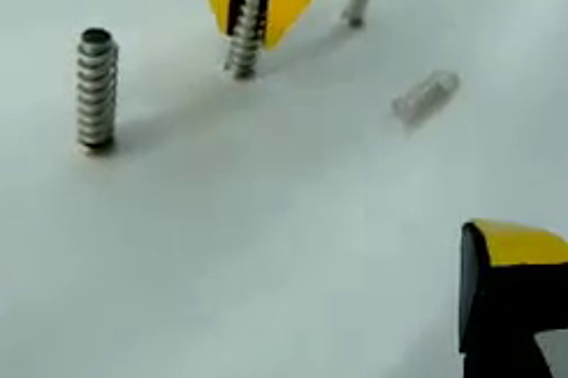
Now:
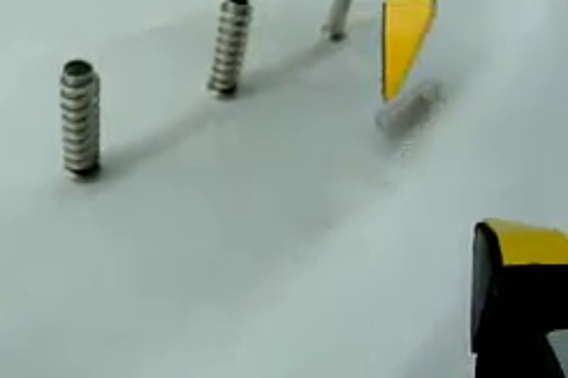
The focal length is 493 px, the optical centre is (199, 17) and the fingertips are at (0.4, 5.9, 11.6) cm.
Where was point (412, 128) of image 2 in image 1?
[428, 116]
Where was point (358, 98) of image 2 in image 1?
[374, 84]
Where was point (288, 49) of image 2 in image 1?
[307, 34]
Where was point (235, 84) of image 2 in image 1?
[252, 67]
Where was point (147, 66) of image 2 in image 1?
[164, 45]
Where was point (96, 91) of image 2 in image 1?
[114, 61]
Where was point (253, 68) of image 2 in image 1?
[271, 51]
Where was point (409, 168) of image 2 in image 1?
[421, 156]
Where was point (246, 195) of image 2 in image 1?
[261, 177]
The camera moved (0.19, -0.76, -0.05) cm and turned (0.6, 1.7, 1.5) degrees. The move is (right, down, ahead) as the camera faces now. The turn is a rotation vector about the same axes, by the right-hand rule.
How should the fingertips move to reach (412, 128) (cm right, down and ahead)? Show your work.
In image 1: (428, 116)
Lens distortion: large, but it mostly cancels out here
With the camera's turn undone = (428, 116) rotated by (-0.6, -1.7, -1.5) degrees = (413, 114)
Disparity in y = 114 - 128 = -14 px
Pixels from centre = 114 - 17 = 97 px
Depth = (focal length * move down - pixels from centre * move ahead) / disparity = (493 * (-0.76) - 97 * (-0.05)) / (-14) = (-374.68 - (-4.85)) / (-14) = -369.83 / (-14) = 26.4 cm
Right of the camera ≈ 12.5 cm
Down from the camera ≈ 6.5 cm
From the fingertips = (right, down, depth) - fingertips = (12.5, 6.5, 26.4) - (0.4, 5.9, 11.6) = (12.1, 0.6, 14.8) cm
If I closed now, would that point be between the fingertips? no
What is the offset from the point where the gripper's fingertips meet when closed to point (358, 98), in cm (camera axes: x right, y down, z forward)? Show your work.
In image 1: (374, 84)
Lens distortion: small
With the camera's turn undone = (374, 84) rotated by (-0.6, -1.7, -1.5) degrees = (360, 84)
Disparity in y = 84 - 98 = -14 px
Pixels from centre = 84 - 17 = 67 px
Depth = (focal length * move down - pixels from centre * move ahead) / disparity = (493 * (-0.76) - 67 * (-0.05)) / (-14) = (-374.68 - (-3.35)) / (-14) = -371.33 / (-14) = 26.5 cm
Right of the camera ≈ 9.0 cm
Down from the camera ≈ 4.6 cm
From the fingertips = (right, down, depth) - fingertips = (9.0, 4.6, 26.5) - (0.4, 5.9, 11.6) = (8.6, -1.3, 14.9) cm
If I closed now, would that point be between the fingertips? no
